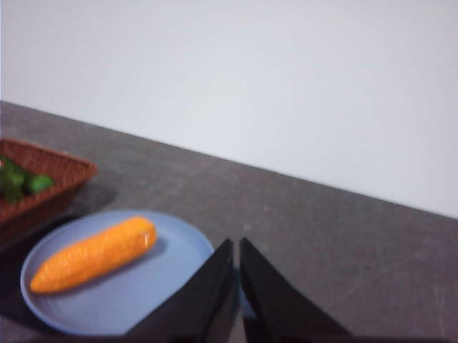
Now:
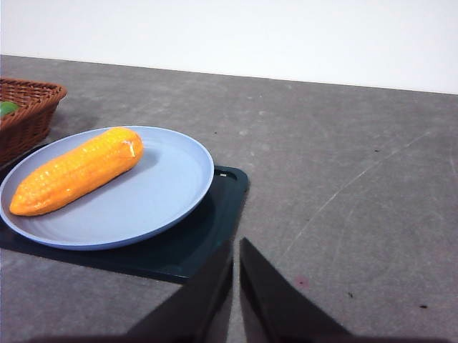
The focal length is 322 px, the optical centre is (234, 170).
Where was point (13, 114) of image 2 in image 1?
[48, 192]
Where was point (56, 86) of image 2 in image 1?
[89, 165]
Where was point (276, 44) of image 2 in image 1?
[287, 145]
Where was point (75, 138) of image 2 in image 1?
[98, 221]
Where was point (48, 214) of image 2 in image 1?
[61, 293]
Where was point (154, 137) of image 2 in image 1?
[166, 225]
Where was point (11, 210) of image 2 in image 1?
[31, 287]
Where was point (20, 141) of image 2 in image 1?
[47, 212]
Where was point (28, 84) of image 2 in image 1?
[65, 158]
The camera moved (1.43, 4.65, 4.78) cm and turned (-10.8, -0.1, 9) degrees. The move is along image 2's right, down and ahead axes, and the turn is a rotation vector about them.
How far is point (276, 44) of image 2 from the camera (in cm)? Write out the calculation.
Same point in image 1: (287, 145)
Lens distortion: small
Corrected for the turn = (287, 145) rotated by (10.8, 0.1, -9) degrees = (280, 74)
Parallax in y = 74 − 44 = 30 px
Pixels from centre = 74 − 170 = -96 px
Depth = (focal length × move down − pixels from centre × move ahead) ÷ parallax = (322 × 4.65 − (-96) × 4.78) ÷ 30 = (1497.3 − (-458.88)) ÷ 30 = 1956.18 ÷ 30 = 65.2 cm
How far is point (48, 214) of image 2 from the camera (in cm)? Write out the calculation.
Same point in image 1: (61, 293)
Lens distortion: small
Corrected for the turn = (61, 293) rotated by (10.8, 0.1, -9) degrees = (87, 251)
Parallax in x = 87 − 48 = 39 px
Pixels from centre = 87 − 234 = -147 px
Depth = (focal length × move right − pixels from centre × move ahead) ÷ parallax = (322 × 1.43 − (-147) × 4.78) ÷ 39 = (460.46 − (-702.66)) ÷ 39 = 1163.12 ÷ 39 = 29.8 cm
